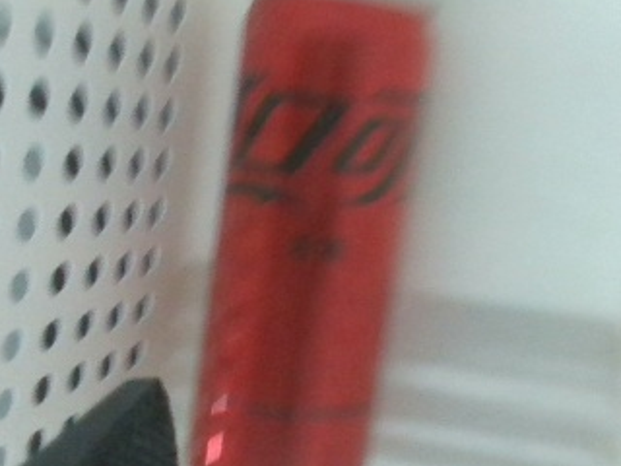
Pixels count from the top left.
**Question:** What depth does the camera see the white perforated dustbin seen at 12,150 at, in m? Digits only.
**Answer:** 0.223

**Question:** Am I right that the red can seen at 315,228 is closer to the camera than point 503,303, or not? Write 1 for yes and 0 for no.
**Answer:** 1

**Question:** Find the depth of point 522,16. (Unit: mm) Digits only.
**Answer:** 276

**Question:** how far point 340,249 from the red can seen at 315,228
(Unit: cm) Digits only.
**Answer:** 0.9

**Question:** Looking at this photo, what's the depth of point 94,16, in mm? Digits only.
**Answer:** 246

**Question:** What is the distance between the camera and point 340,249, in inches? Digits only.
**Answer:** 9.4

